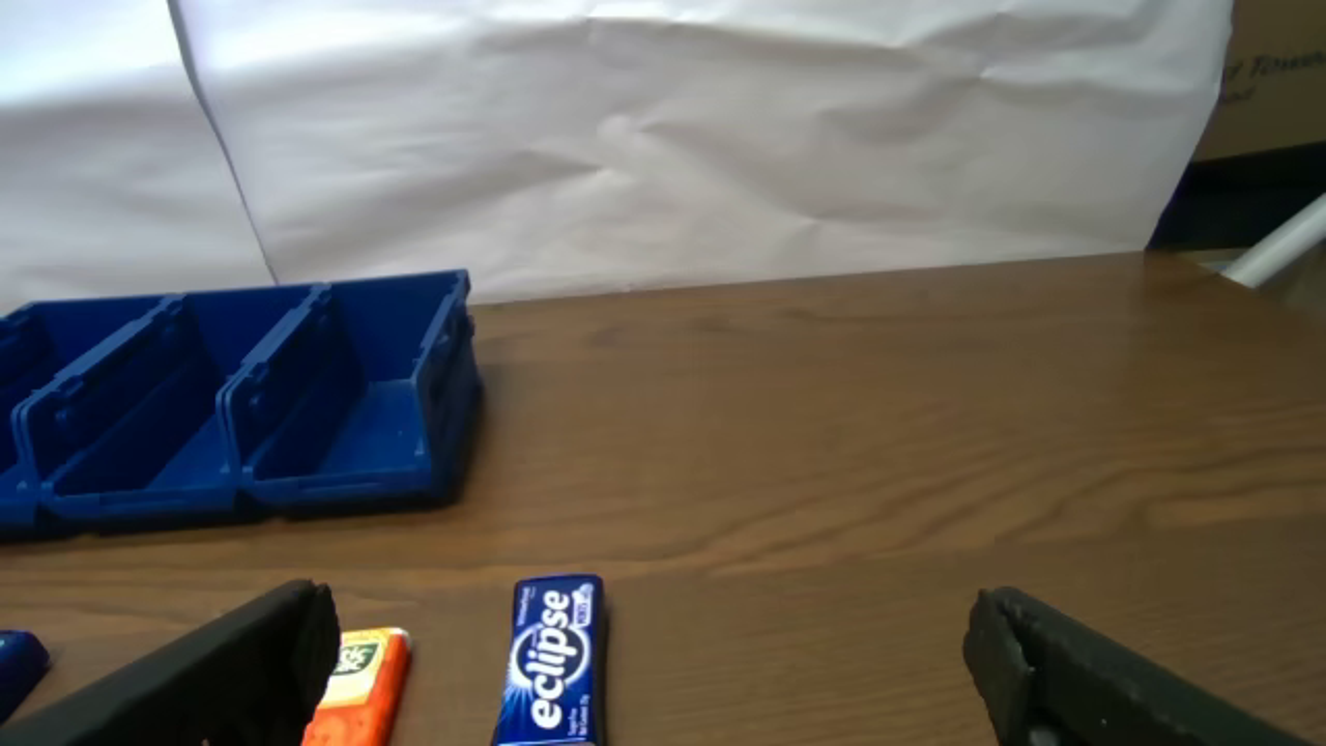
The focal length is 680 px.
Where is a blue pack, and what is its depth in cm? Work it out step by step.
Location: (552, 662)
Opposite edges: (508, 659), (603, 661)
Span in the image = sqrt((603 - 508)**2 + (661 - 659)**2) = 95 px
Real span ~ 3.6 cm
Distance from the camera = focal length * real span / span in the image = 680 * 3.6 / 95 = 25.8 cm
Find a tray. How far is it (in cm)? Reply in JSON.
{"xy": [247, 405], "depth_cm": 35.2}
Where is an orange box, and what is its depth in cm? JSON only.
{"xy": [357, 674], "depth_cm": 26.4}
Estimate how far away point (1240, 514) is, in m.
0.340
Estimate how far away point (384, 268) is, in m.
0.587
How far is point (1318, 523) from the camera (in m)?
0.333
